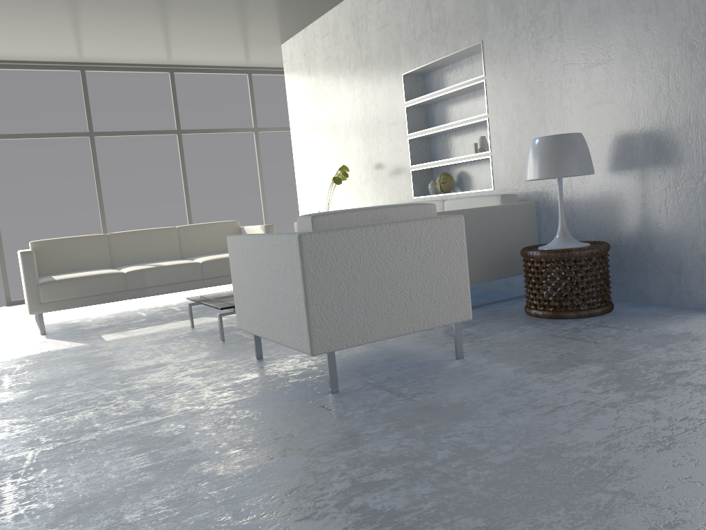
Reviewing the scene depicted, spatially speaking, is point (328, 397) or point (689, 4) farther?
point (689, 4)

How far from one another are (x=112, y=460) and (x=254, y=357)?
45.7 inches

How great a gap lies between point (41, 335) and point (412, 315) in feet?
9.97

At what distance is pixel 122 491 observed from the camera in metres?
1.58

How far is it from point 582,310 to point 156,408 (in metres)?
2.07

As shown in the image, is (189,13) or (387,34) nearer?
(387,34)

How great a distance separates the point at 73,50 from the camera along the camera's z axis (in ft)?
20.1

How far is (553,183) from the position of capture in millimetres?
3684

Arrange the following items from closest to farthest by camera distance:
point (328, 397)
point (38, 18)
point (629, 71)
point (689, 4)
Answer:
point (328, 397), point (689, 4), point (629, 71), point (38, 18)

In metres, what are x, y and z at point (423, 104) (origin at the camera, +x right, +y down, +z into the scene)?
(0.56, -1.27, 4.86)

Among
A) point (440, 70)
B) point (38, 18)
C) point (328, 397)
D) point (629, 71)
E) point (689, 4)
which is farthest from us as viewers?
point (38, 18)

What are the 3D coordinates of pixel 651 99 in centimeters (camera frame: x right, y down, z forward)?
(150, -83, 308)

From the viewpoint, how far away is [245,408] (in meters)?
2.17

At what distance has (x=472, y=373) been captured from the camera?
2.31 m

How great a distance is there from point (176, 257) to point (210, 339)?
2.00m

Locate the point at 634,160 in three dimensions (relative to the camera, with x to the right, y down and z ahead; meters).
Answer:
(1.47, -0.55, 3.20)

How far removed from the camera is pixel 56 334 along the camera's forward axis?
13.9 ft

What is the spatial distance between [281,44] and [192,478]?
587 centimetres

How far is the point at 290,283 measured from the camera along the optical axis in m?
2.24

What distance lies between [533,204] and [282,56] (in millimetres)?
4425

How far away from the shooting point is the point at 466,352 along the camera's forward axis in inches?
104

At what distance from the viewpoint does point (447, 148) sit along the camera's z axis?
482cm

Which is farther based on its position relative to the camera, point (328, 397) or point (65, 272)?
point (65, 272)
